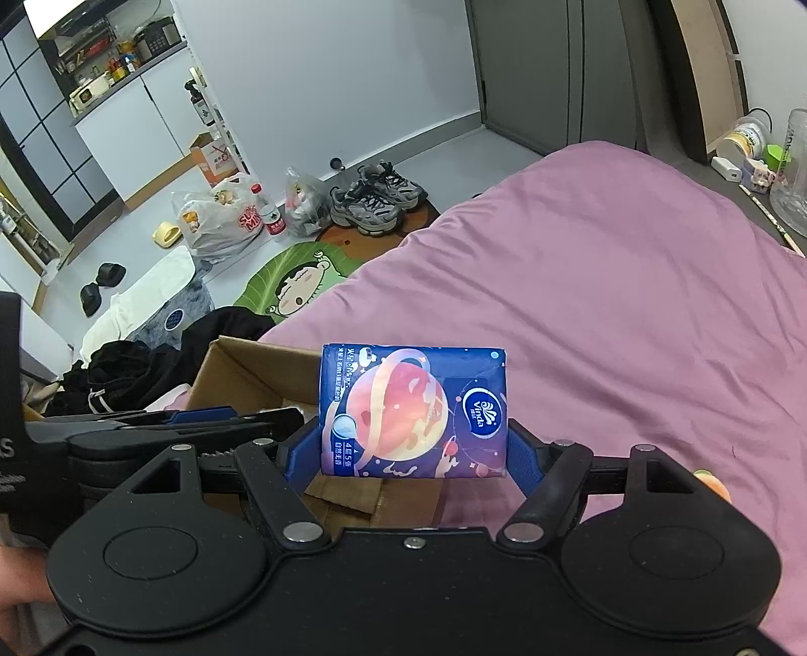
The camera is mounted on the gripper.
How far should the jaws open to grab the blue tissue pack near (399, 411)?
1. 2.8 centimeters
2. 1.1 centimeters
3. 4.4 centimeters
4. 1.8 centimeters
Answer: 3
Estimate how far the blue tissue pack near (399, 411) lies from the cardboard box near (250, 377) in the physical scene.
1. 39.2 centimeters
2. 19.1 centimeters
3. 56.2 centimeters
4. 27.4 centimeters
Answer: 2
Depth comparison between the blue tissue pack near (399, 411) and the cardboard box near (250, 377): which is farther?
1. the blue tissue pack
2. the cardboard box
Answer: 2
